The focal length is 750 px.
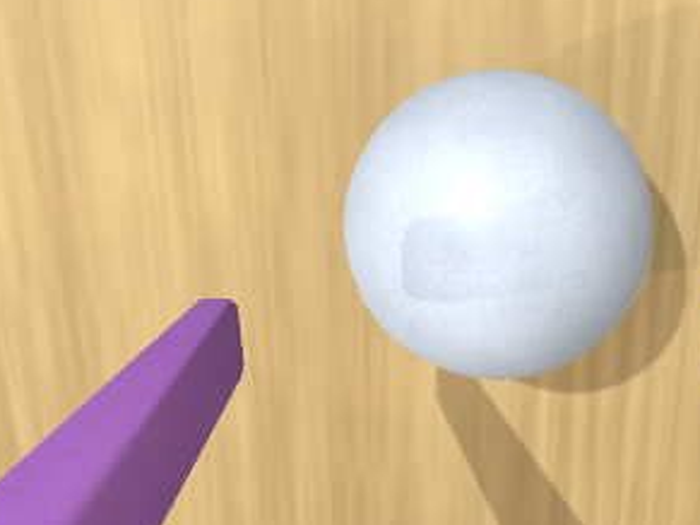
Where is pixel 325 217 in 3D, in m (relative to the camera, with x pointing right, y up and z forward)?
(-0.006, 0.012, 0.201)

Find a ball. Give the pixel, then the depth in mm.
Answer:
(499,225), 128 mm

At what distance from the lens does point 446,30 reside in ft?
0.59

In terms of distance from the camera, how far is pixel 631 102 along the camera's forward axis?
179 millimetres

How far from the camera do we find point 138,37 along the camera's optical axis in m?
0.19

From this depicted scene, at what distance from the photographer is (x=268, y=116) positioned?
193 millimetres

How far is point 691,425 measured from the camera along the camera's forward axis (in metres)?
0.21

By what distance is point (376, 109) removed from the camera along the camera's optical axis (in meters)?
0.19

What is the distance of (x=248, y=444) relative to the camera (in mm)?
230

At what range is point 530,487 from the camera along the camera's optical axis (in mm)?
224

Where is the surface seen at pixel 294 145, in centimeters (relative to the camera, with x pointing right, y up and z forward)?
(-1.4, 3.0, 19.5)
